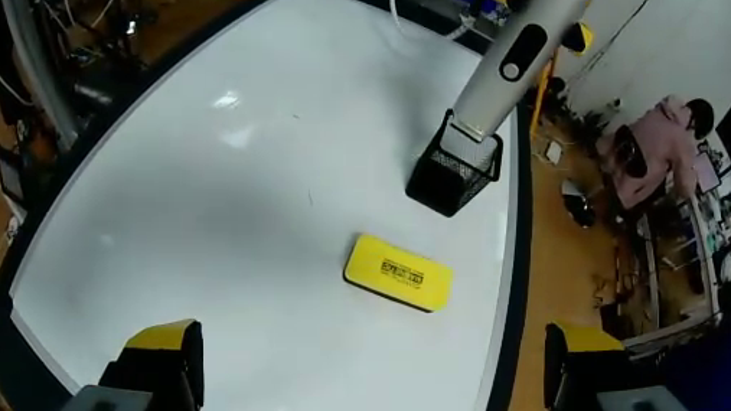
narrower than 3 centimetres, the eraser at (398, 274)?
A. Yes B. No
B. No
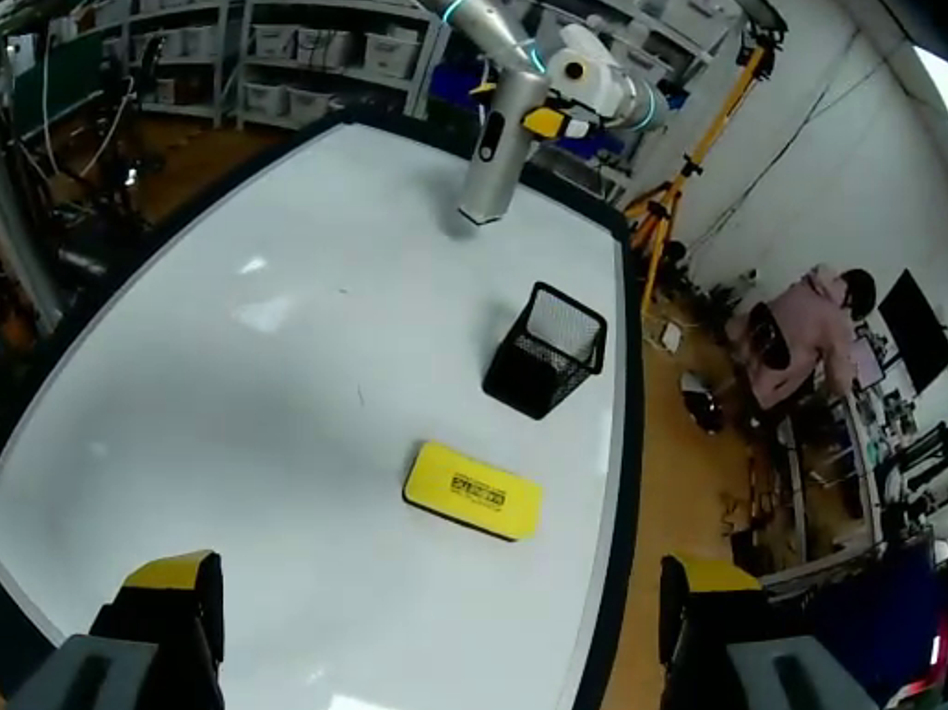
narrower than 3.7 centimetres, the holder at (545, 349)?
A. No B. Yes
A. No
